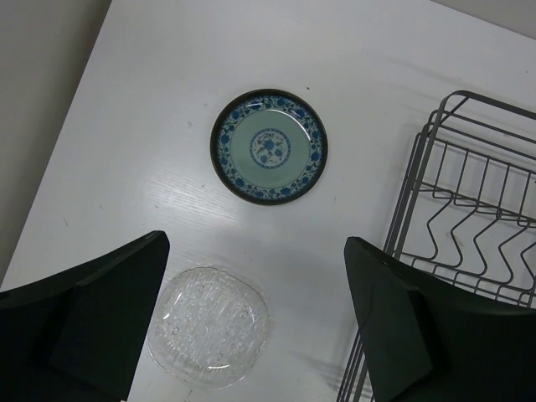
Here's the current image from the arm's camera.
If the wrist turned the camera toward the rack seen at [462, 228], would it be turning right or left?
Right

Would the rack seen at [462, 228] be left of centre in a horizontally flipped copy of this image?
Yes

